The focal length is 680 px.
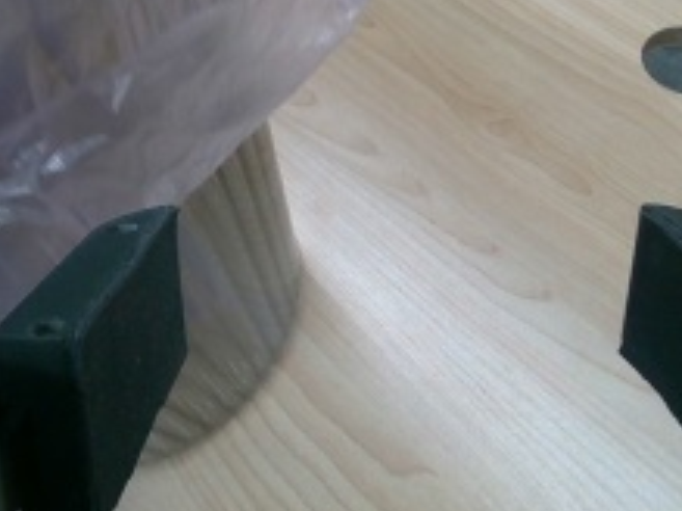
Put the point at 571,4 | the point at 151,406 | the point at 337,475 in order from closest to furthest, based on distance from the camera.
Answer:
the point at 151,406, the point at 337,475, the point at 571,4

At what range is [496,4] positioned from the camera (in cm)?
39.7

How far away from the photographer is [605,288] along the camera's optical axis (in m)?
0.316

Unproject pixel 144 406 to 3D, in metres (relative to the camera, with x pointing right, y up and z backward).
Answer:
(-0.024, -0.018, -0.085)

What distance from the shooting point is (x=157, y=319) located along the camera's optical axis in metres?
0.088

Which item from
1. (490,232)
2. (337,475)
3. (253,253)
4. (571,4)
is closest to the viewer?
(253,253)

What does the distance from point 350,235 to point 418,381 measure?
81mm

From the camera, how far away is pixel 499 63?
378mm

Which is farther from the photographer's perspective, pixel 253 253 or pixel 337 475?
pixel 337 475

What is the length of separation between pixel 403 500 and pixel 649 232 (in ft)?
0.733

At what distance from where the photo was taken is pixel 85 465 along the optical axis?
70 millimetres

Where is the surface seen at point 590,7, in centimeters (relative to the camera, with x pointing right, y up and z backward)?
(14.8, 14.7, -38.9)

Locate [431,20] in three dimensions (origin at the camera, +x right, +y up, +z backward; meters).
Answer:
(0.054, 0.142, -0.398)

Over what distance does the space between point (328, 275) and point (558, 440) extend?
0.420ft

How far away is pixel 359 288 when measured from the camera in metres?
0.331

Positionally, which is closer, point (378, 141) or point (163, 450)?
point (163, 450)

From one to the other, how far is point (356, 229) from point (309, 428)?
0.328 ft

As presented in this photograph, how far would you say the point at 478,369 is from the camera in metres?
0.308

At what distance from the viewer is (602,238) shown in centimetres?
32.7

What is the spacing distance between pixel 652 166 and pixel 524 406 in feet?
0.466

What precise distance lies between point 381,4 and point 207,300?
0.243 m

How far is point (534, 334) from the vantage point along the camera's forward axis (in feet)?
1.021

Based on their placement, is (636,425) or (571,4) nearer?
(636,425)
